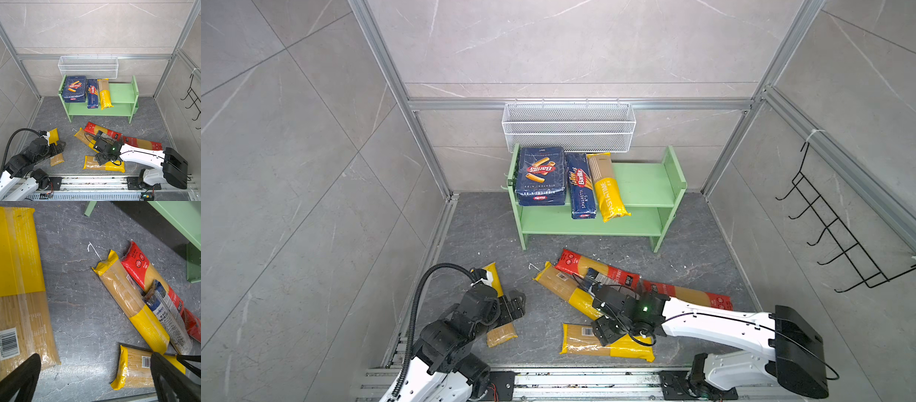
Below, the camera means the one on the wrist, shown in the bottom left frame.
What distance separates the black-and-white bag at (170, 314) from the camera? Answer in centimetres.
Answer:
approx. 34.4 cm
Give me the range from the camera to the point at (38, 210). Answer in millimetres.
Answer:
approx. 222 mm
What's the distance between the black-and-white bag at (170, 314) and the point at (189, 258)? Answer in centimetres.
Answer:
approx. 33.6 cm
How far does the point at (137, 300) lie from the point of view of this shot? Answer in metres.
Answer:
approx. 0.289 m
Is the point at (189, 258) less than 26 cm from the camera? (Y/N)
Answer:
N
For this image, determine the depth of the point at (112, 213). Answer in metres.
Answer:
approx. 0.324 m
